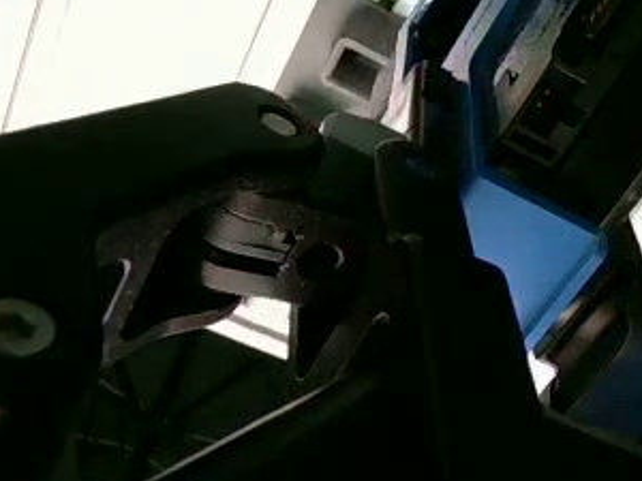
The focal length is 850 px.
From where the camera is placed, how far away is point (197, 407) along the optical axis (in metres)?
1.521

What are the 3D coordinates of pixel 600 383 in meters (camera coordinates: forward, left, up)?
(0.117, -0.040, -0.021)

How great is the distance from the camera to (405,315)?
90 mm

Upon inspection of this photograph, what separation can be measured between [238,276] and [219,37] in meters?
0.421

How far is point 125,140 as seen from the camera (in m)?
0.096

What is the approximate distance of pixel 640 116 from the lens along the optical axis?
12.4cm

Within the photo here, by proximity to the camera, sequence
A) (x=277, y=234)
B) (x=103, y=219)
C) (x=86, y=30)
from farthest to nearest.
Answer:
(x=86, y=30) → (x=277, y=234) → (x=103, y=219)

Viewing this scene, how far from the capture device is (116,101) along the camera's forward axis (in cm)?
54.3

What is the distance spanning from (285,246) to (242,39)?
0.415m

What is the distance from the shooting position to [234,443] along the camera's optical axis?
0.075 m

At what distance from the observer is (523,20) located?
145mm

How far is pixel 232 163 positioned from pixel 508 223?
0.049m

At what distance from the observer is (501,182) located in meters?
0.129

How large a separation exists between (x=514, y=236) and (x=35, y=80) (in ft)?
1.542

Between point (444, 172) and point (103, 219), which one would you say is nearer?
point (103, 219)

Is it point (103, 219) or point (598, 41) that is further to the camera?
point (598, 41)

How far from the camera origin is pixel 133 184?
0.091 meters

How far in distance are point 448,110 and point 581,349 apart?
47mm

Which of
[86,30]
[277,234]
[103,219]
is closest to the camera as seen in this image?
[103,219]

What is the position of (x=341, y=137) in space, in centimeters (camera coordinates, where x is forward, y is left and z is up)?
(12.3, -0.3, 1.5)

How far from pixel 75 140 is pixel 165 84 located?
45.0cm

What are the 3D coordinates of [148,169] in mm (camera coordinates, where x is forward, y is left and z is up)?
(94, 18, 8)
